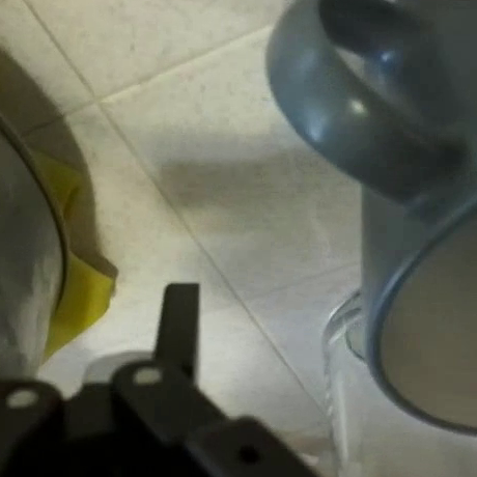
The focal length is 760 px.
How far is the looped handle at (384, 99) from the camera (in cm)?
14.2
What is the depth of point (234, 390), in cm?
35.0
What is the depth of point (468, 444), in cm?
24.6
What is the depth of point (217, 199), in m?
0.26
